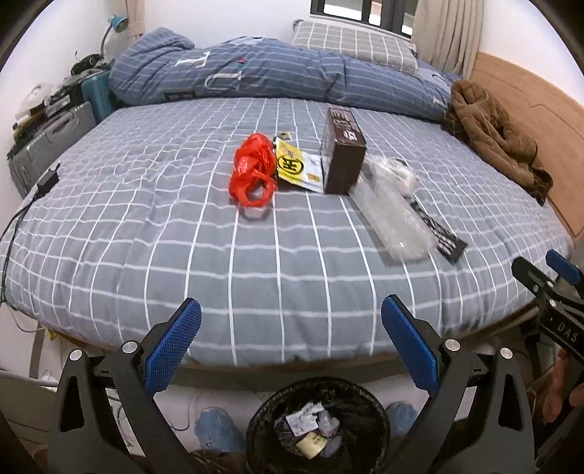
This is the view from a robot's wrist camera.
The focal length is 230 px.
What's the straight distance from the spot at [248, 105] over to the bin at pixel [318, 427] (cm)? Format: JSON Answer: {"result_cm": 103}
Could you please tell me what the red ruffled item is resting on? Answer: On the bed
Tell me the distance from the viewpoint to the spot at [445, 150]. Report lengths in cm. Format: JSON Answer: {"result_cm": 57}
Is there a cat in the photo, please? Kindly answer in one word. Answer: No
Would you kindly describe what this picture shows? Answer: A robot gripper is in front of a bed with several small items on its striped cover, with an open container of rubbish on the floor below.
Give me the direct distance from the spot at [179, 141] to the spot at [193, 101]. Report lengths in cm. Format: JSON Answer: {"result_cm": 45}
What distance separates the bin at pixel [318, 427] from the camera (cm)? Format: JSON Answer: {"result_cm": 45}
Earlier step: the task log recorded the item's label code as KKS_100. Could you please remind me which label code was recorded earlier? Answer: The recorded label code was KKS_100.
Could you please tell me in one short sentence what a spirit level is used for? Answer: It is used to check whether a surface is level or upright.
